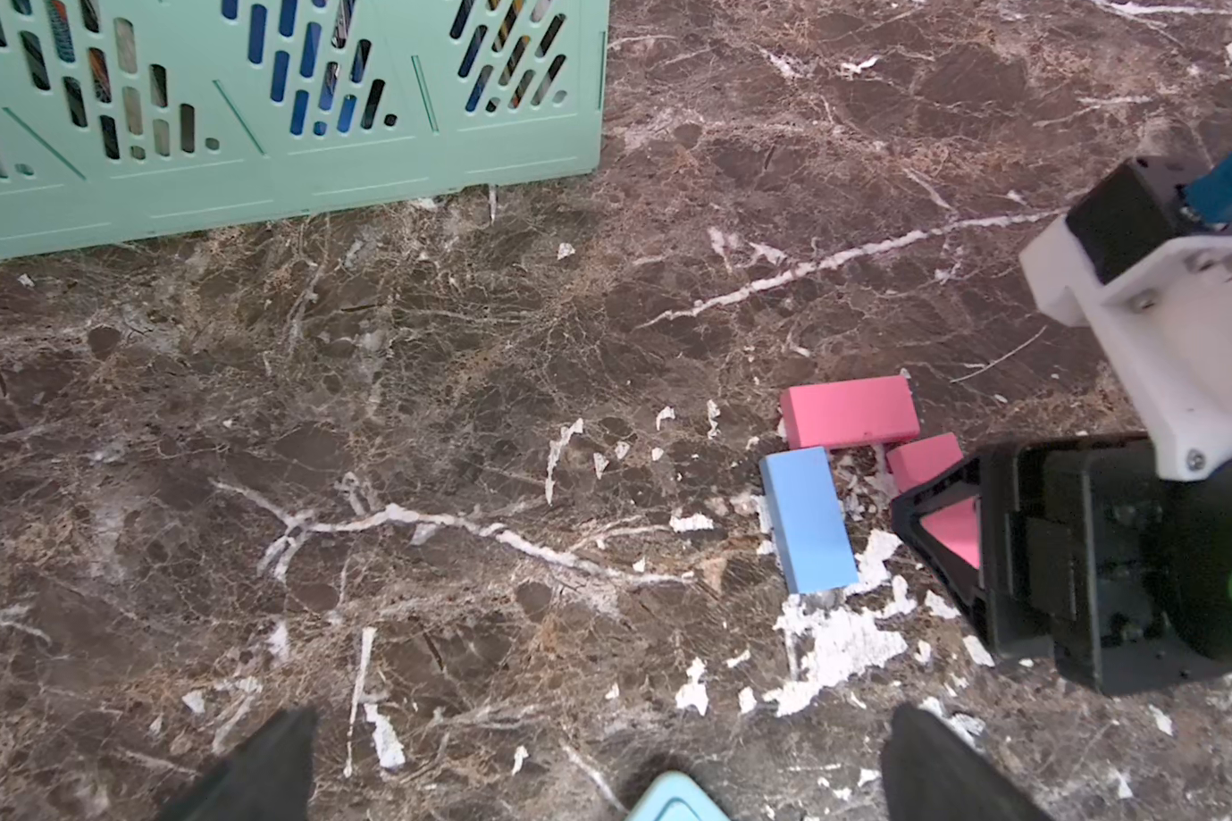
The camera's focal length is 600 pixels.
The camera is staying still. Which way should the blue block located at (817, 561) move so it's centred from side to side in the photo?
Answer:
left
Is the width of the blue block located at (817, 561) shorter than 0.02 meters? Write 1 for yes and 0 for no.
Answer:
0
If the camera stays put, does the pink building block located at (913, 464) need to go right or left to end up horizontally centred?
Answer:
left
